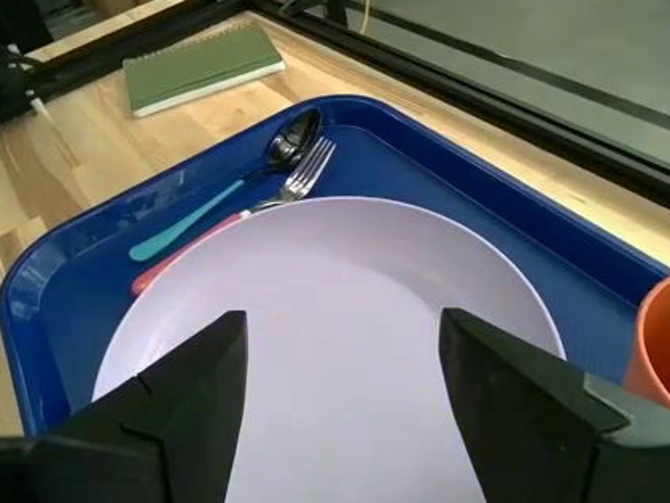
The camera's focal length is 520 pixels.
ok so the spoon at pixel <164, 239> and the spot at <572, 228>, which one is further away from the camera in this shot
the spoon at pixel <164, 239>
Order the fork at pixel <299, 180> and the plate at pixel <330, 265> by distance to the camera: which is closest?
the plate
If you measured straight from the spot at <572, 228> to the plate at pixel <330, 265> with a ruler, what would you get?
roughly 15.7 centimetres
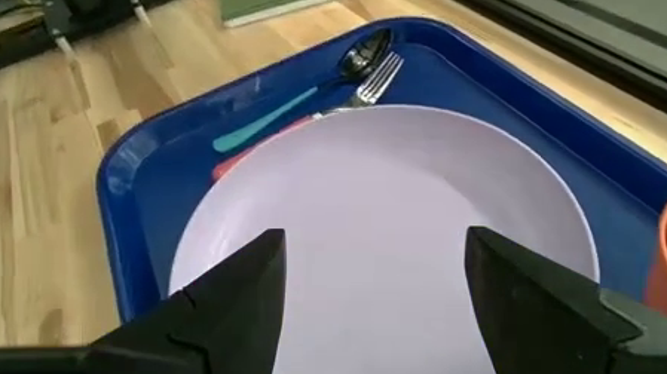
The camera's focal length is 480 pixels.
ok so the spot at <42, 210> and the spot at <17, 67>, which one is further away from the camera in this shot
the spot at <17, 67>
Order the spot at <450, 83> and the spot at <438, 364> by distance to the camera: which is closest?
the spot at <438, 364>
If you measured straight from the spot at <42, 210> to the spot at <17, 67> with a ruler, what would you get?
roughly 29.0 centimetres
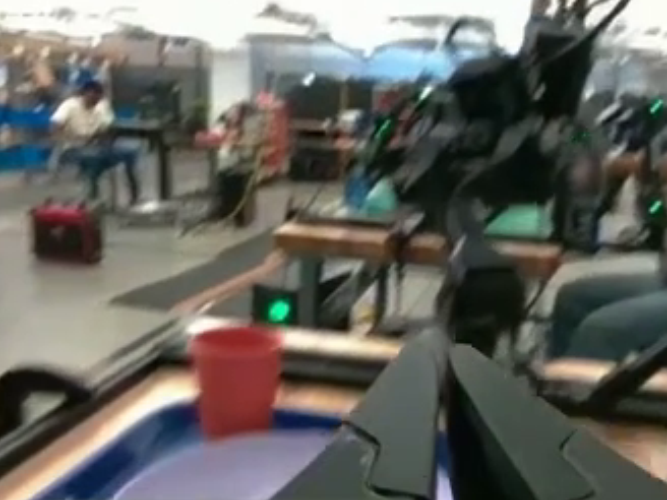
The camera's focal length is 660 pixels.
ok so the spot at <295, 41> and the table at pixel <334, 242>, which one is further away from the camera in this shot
the spot at <295, 41>
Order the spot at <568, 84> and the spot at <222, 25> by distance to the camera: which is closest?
the spot at <568, 84>
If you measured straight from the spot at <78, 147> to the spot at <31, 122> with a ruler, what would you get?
roughly 37.6 centimetres
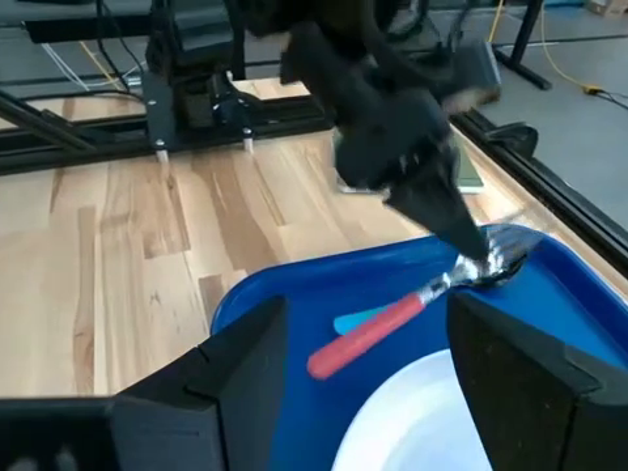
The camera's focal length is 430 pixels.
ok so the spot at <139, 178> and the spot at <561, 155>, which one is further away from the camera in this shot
the spot at <561, 155>
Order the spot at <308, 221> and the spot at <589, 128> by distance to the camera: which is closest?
the spot at <308, 221>
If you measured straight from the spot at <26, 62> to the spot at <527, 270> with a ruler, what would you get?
roughly 311.0 centimetres
